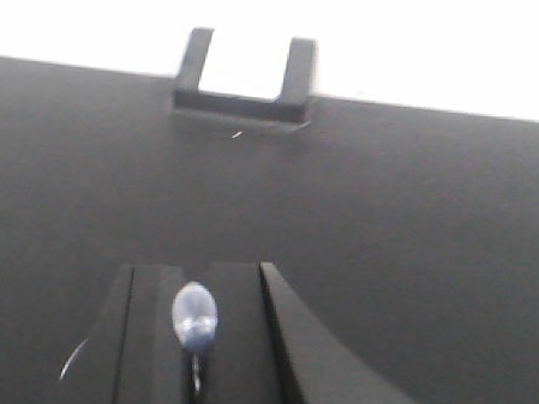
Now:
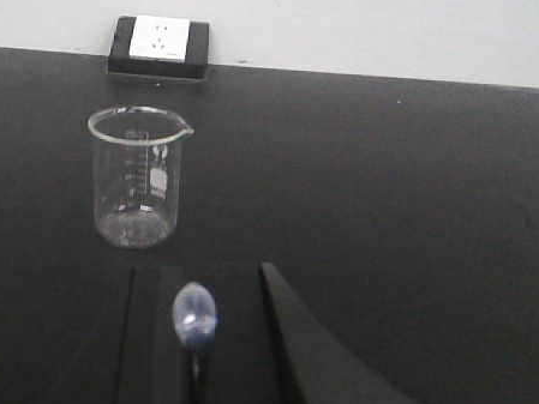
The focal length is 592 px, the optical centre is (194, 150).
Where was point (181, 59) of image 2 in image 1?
[272, 97]
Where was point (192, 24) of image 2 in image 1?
[294, 41]
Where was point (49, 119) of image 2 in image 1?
[71, 206]
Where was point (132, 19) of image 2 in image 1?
[209, 33]
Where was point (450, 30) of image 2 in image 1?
out of view
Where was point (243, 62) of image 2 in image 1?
[361, 94]
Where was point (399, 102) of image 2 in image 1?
out of view
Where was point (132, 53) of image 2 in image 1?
[203, 87]
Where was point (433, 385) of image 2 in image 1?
out of view
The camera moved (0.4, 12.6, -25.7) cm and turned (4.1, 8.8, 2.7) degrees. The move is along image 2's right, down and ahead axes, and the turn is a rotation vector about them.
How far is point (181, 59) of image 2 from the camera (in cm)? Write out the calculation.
Same point in image 1: (272, 97)
Lens distortion: small
Corrected for the turn = (272, 97) rotated by (-4.1, -8.8, -2.7) degrees = (179, 138)
Disparity in y = 138 - 59 = 79 px
Pixels from centre = 138 - 150 = -12 px
Depth = (focal length * move down - pixels from centre * move ahead) / disparity = (592 * 12.6 - (-12) * (-25.7)) / 79 = (7459.2 - 308.4) / 79 = 7150.8 / 79 = 90.5 cm
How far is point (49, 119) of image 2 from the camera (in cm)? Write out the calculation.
Same point in image 1: (71, 206)
Lens distortion: small
Corrected for the turn = (71, 206) rotated by (-4.1, -8.8, -2.7) degrees = (-26, 261)
Disparity in y = 261 - 119 = 142 px
Pixels from centre = 261 - 150 = 111 px
Depth = (focal length * move down - pixels from centre * move ahead) / disparity = (592 * 12.6 - 111 * (-25.7)) / 142 = (7459.2 - (-2852.7)) / 142 = 10311.9 / 142 = 72.6 cm
